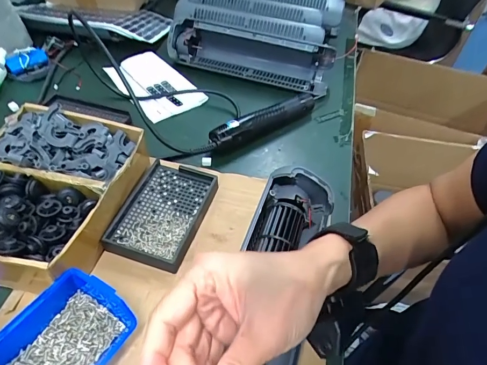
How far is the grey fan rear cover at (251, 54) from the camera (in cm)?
71.3
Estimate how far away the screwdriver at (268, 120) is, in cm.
58.1
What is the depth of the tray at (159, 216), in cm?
43.2
